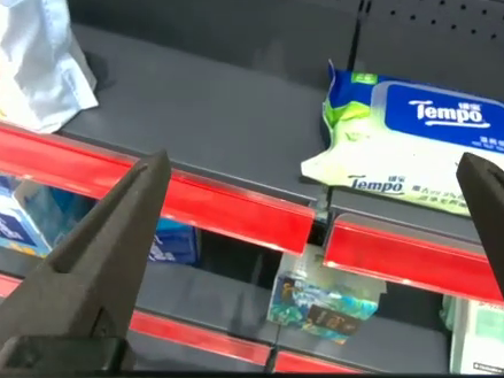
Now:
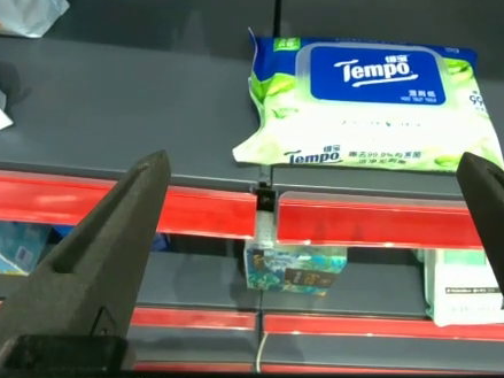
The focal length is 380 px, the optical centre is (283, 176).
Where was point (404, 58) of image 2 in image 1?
[477, 107]
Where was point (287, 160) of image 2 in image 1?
[350, 183]
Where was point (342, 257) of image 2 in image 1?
[373, 303]
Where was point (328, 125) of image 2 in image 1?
[397, 155]
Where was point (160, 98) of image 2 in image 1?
[236, 108]
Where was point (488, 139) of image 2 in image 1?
out of view
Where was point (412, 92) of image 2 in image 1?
[483, 139]
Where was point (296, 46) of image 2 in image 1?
[373, 81]
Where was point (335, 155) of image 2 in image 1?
[398, 187]
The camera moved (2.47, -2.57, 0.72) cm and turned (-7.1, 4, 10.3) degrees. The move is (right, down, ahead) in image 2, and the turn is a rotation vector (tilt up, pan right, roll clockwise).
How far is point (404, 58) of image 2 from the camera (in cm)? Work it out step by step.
Same point in image 1: (477, 107)
Lens distortion: small
Corrected for the turn = (477, 107) rotated by (7.1, -4, -10.3) degrees = (431, 28)
Parallax in y = 28 - 58 = -30 px
Pixels from centre = 28 - 176 = -148 px
Depth = (focal length × move down - pixels from centre × move ahead) / parallax = (380 × (-2.57) - (-148) × 0.72) / (-30) = (-976.6 - (-106.56)) / (-30) = -870.04 / (-30) = 29.0 cm
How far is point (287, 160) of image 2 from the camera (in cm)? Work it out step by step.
Same point in image 1: (350, 183)
Lens distortion: small
Corrected for the turn = (350, 183) rotated by (7.1, -4, -10.3) degrees = (319, 126)
Parallax in y = 126 - 160 = -34 px
Pixels from centre = 126 - 176 = -50 px
Depth = (focal length × move down - pixels from centre × move ahead) / parallax = (380 × (-2.57) - (-50) × 0.72) / (-34) = (-976.6 - (-36)) / (-34) = -940.6 / (-34) = 27.7 cm
